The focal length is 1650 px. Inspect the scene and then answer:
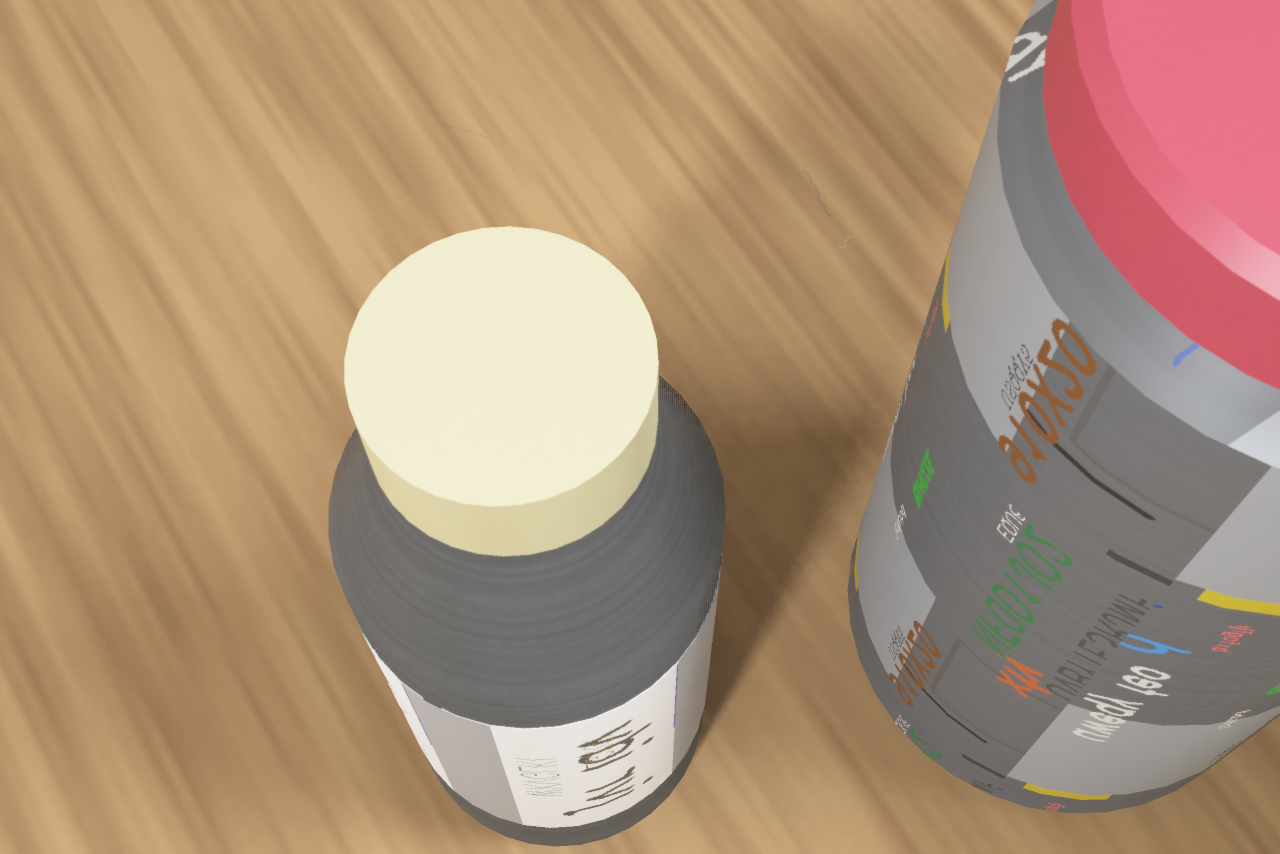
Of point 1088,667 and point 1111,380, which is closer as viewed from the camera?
point 1111,380

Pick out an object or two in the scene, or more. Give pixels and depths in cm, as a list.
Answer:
- bottle [529, 532]: 15.7 cm

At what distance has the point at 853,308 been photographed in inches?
11.69

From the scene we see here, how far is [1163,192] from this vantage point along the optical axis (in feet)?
0.422

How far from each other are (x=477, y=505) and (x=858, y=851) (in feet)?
0.426

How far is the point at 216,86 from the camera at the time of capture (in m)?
0.318

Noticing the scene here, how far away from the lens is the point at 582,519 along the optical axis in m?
0.159

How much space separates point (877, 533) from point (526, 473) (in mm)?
93

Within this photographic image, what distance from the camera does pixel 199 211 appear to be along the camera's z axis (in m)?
0.306

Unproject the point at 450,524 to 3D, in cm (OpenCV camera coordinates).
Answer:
(-1.8, 0.9, 15.7)

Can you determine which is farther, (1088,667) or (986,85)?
(986,85)

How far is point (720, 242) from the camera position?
0.993 feet

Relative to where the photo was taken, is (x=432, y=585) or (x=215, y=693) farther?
(x=215, y=693)

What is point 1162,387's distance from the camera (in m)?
0.141

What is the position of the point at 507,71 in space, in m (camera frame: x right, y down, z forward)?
(-0.026, -0.069, 0.319)

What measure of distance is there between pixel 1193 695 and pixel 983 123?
15.0 cm

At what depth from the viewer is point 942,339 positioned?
182 millimetres

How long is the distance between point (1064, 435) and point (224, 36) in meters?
0.220
